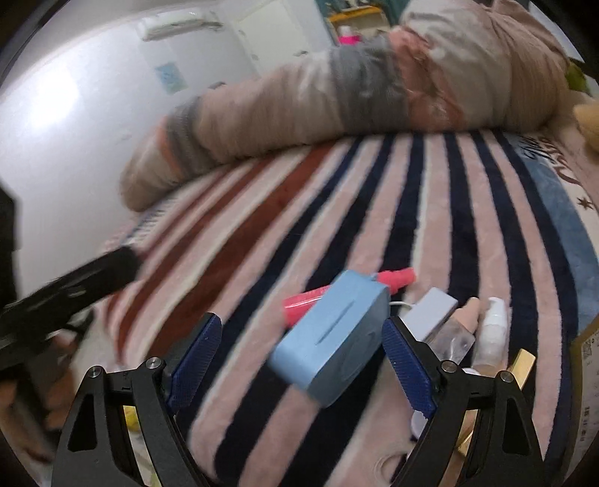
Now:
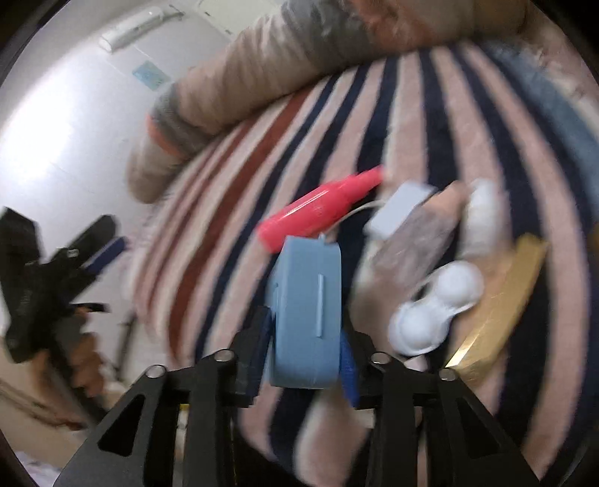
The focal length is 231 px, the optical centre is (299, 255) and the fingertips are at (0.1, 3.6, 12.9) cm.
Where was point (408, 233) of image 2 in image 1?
[438, 343]
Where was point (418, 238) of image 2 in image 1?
[447, 348]
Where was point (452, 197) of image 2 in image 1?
[474, 312]
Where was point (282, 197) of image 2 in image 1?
[300, 268]
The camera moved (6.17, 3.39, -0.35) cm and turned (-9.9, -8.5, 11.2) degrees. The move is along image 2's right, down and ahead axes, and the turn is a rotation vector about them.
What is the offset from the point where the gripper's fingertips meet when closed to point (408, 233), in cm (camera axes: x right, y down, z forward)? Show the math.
Match in image 1: (438, 343)
Lens distortion: too large to triangulate
Estimated depth ~ 13.5 cm
Right of the camera ~ 7.0 cm
Down from the camera ~ -1.4 cm
Offset = (right, down, depth) - fingertips = (7.0, -1.4, 13.5) - (0.1, 3.6, 12.9) = (6.9, -5.0, 0.6) cm
Between the fingers? no
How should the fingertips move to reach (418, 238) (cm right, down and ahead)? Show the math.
Match in image 1: (447, 348)
Lens distortion: too large to triangulate
Estimated depth ~ 12.9 cm
Right of the camera ~ 7.4 cm
Down from the camera ~ -1.1 cm
Offset = (right, down, depth) - fingertips = (7.4, -1.1, 12.9) - (0.1, 3.6, 12.9) = (7.3, -4.7, 0.0) cm
Between the fingers? no
